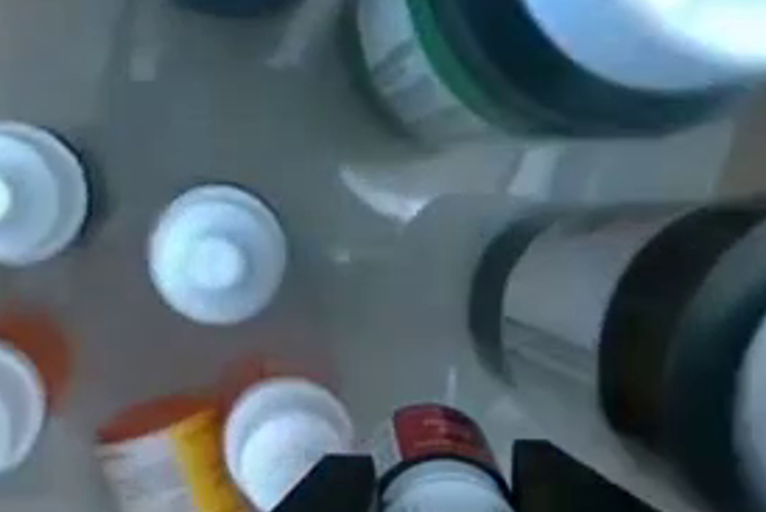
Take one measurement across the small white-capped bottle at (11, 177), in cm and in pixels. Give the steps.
True size ≈ 1.6 cm
Endpoints: (11, 124), (11, 264)
Apparent size = 264 − 124 = 140 px
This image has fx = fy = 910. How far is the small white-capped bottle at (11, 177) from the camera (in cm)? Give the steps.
Depth = focal length × true size ÷ apparent size = 910 × 1.6 ÷ 140 = 10.4 cm
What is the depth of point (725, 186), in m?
0.161
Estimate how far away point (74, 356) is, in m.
0.151
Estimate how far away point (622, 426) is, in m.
0.091
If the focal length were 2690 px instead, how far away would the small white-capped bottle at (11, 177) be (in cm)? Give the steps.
Depth = focal length × true size ÷ apparent size = 2690 × 1.6 ÷ 140 = 30.7 cm
